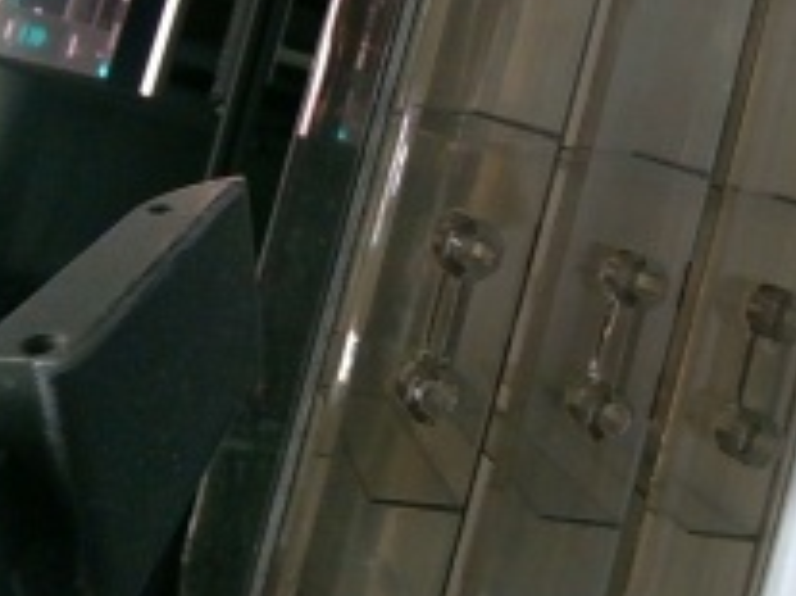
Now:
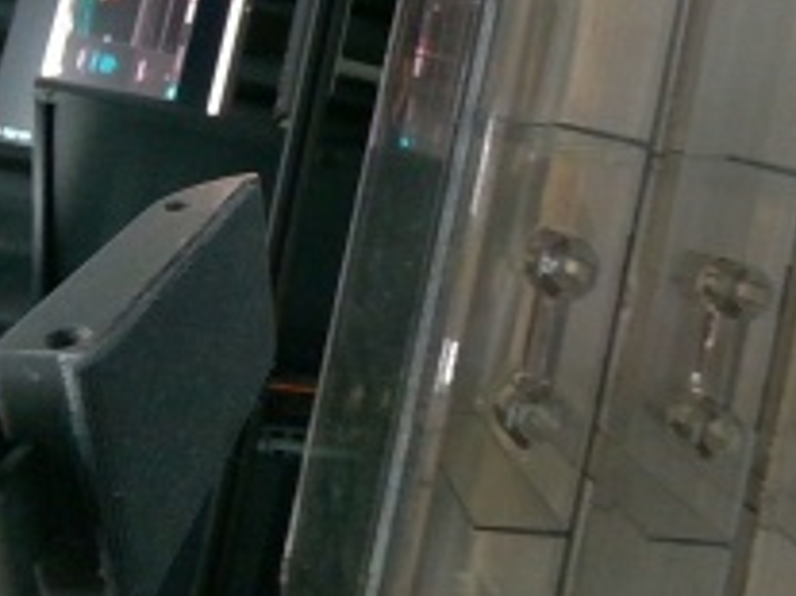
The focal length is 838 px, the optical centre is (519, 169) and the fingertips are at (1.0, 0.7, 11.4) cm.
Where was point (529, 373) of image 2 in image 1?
[431, 350]
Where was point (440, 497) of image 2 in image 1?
[338, 470]
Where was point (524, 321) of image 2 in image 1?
[429, 300]
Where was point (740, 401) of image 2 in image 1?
[632, 387]
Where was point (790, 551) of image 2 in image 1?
[676, 535]
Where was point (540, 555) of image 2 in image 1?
[434, 530]
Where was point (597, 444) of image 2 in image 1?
[495, 423]
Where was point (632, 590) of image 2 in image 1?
[523, 567]
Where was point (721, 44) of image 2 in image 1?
[636, 47]
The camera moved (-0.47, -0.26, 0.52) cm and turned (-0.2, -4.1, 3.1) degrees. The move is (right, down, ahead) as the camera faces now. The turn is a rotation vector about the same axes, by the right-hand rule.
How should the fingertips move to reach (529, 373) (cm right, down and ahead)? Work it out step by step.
Same point in image 1: (431, 350)
Lens distortion: small
With the camera's turn undone = (431, 350) rotated by (0.2, 4.1, -3.1) degrees = (501, 349)
Disparity in x = 501 - 529 = -28 px
Pixels from centre = 501 - 519 = -18 px
Depth = (focal length × move right - pixels from centre × move ahead) / disparity = (838 × (-0.47) - (-18) × 0.52) / (-28) = (-393.86 - (-9.36)) / (-28) = -384.5 / (-28) = 13.7 cm
Right of the camera = (x - centre x) × depth / focal length = (529 - 519) × 13.7 / 838 = 0.2 cm
Down from the camera = (y - centre y) × depth / focal length = (373 - 169) × 13.7 / 838 = 3.3 cm
Offset = (right, down, depth) - fingertips = (0.2, 3.3, 13.7) - (1.0, 0.7, 11.4) = (-0.8, 2.6, 2.3) cm
Is that point where the fingertips would close? no
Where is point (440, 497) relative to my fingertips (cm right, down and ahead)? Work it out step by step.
Same point in image 1: (338, 470)
Lens distortion: small
With the camera's turn undone = (338, 470) rotated by (0.2, 4.1, -3.1) degrees = (416, 471)
Disparity in y = 471 - 497 = -26 px
Pixels from centre = 471 - 169 = 302 px
Depth = (focal length × move down - pixels from centre × move ahead) / disparity = (838 × (-0.26) - 302 × 0.52) / (-26) = (-217.88 - 157.04) / (-26) = -374.92 / (-26) = 14.4 cm
Right of the camera = (x - centre x) × depth / focal length = (440 - 519) × 14.4 / 838 = -1.4 cm
Down from the camera = (y - centre y) × depth / focal length = (497 - 169) × 14.4 / 838 = 5.6 cm
Offset = (right, down, depth) - fingertips = (-1.4, 5.6, 14.4) - (1.0, 0.7, 11.4) = (-2.4, 4.9, 3.0) cm
Is that point where the fingertips would close? no
